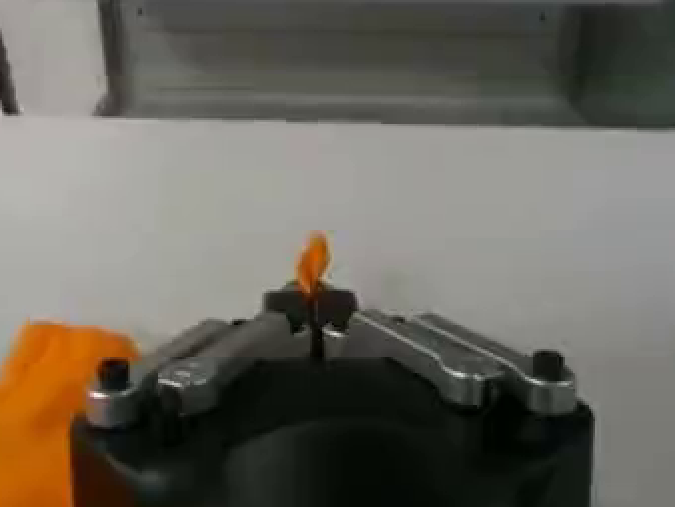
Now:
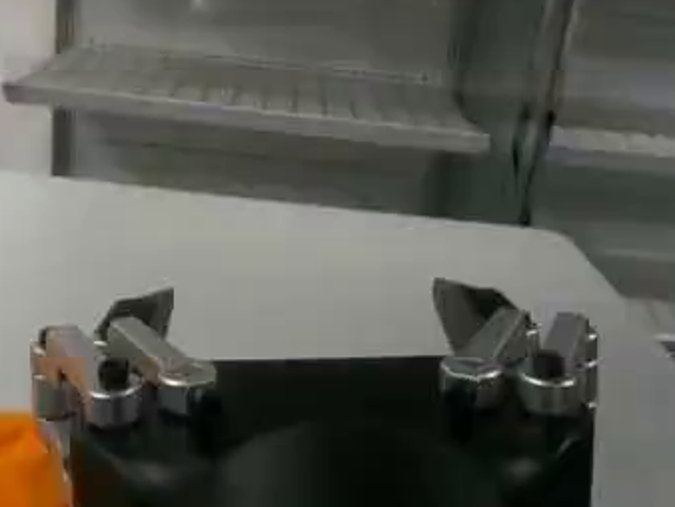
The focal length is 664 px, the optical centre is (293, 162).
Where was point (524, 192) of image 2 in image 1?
out of view
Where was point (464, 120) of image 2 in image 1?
out of view
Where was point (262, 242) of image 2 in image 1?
[461, 226]
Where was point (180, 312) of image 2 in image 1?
hidden
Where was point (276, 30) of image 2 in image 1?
out of view
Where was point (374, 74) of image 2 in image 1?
out of view
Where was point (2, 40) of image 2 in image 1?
out of view
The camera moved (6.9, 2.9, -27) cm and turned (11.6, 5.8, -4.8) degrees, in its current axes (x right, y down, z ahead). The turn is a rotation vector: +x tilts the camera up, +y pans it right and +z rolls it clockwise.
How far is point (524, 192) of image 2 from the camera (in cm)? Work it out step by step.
Match in image 1: out of view, so can't triangulate
Depth ≈ 114.1 cm
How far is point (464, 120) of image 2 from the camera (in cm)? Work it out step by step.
Match in image 1: out of view, so can't triangulate
Depth ≈ 132.6 cm
